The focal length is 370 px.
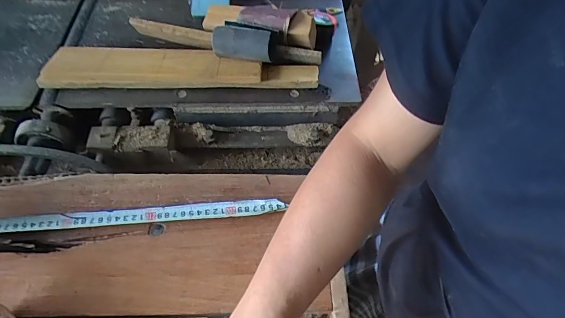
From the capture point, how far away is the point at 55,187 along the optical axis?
1.577 ft

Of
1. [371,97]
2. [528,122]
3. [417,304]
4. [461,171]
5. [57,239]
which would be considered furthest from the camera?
[57,239]

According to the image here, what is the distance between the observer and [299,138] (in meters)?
0.680

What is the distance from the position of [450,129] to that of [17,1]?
0.926 meters

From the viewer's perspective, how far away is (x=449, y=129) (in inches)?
7.83

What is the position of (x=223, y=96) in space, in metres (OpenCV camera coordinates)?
(-0.103, -0.110, 0.654)

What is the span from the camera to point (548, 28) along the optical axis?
0.162 metres

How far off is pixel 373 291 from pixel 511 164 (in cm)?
37.3

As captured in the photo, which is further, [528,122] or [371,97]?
[371,97]

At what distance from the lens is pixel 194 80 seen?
2.100 ft

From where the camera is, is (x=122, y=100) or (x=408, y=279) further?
(x=122, y=100)

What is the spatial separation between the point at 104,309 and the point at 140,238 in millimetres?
84

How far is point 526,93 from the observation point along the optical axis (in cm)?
17.1

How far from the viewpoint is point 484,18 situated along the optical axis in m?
0.175

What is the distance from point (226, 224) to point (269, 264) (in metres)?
0.175

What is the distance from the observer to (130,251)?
17.31 inches

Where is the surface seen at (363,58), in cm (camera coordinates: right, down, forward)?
(34.6, -42.6, 158.5)

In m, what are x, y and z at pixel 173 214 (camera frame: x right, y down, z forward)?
(-0.136, 0.069, 0.464)

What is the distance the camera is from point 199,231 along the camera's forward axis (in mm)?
454

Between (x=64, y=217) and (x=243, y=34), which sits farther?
(x=243, y=34)

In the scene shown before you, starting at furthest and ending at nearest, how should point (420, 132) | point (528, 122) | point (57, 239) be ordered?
point (57, 239) > point (420, 132) > point (528, 122)

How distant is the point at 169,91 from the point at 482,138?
22.13 inches

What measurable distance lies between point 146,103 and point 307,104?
280mm
